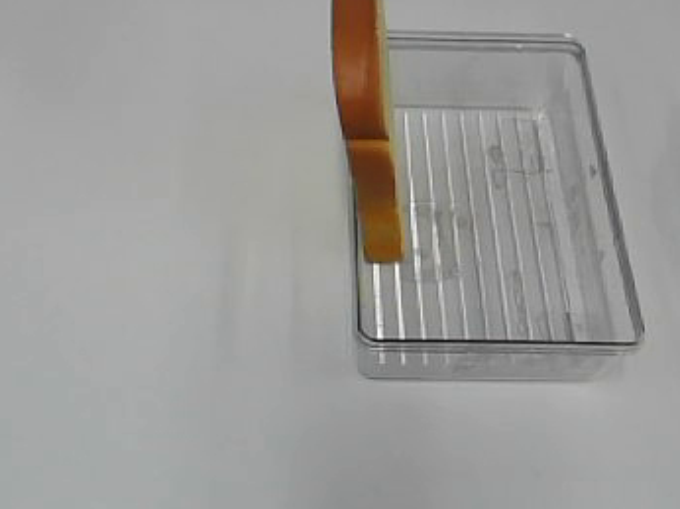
* **the spot at pixel (177, 305) camera distance:** 489 mm
* **the spot at pixel (248, 93) camera distance:** 567 mm
* **depth to the spot at pixel (673, 431):** 474 mm
* **farther object (the spot at pixel (492, 449) | the spot at pixel (623, 77)):** the spot at pixel (623, 77)
* **depth reading for the spot at pixel (240, 195):** 528 mm
* **the spot at pixel (563, 352) depth estimate:** 451 mm
